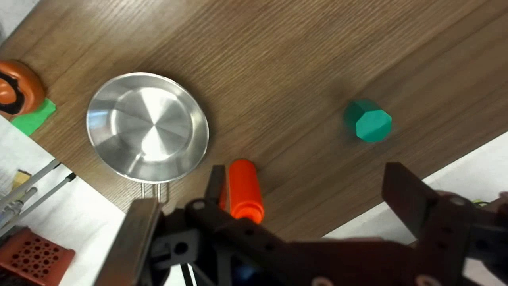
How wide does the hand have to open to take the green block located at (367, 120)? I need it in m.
0.038 metres
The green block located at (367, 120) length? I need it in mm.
56 millimetres
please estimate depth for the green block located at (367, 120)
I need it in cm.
31.2 centimetres
